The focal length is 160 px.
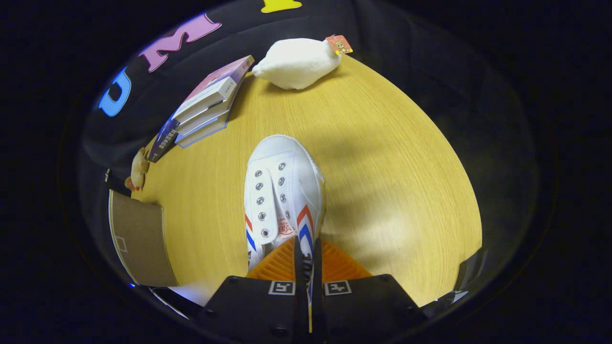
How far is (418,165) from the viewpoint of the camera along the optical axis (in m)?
0.169

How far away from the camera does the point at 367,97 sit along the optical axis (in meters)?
0.230

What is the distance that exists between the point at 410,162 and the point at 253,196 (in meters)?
0.195

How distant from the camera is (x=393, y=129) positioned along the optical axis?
0.196 m

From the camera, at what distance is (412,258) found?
13.0 cm

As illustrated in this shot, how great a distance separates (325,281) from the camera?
0.244 feet

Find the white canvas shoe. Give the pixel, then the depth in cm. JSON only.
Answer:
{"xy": [281, 190], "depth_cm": 15.4}

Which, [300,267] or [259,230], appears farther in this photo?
[259,230]

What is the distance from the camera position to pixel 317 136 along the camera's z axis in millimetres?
220

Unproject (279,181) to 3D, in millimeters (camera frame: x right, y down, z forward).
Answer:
(-32, 4, 160)

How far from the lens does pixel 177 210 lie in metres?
0.241

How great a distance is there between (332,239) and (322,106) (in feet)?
0.767

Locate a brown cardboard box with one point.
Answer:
(138, 239)

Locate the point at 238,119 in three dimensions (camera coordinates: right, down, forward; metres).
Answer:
(-0.151, -0.144, 0.287)

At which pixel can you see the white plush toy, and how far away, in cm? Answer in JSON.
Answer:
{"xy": [296, 61], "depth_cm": 19.4}

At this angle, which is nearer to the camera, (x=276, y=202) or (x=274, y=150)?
(x=276, y=202)

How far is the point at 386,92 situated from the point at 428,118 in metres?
0.095

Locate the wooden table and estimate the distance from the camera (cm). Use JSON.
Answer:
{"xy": [382, 157], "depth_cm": 18.5}

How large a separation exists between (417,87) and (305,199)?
0.720 metres

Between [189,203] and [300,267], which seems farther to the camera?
[189,203]

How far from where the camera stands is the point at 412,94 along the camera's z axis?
498 mm
